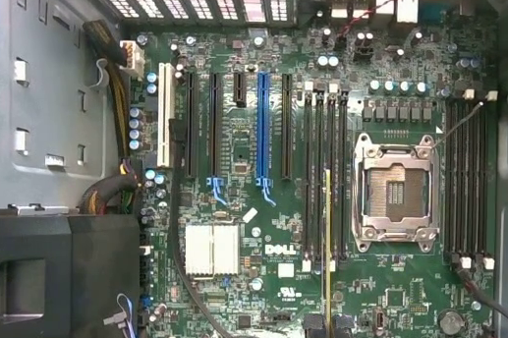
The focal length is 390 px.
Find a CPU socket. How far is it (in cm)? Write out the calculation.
Location: (395, 176)
Endpoints: (395, 144), (395, 242)
Apparent size = 242 − 144 = 98 px
True size ≈ 8.5 cm
Depth = focal length × true size / apparent size = 390 × 8.5 / 98 = 33.8 cm
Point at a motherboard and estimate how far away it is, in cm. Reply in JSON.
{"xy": [332, 198], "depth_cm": 33.6}
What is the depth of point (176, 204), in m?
0.33
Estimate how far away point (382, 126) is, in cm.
33.9
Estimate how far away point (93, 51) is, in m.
0.29
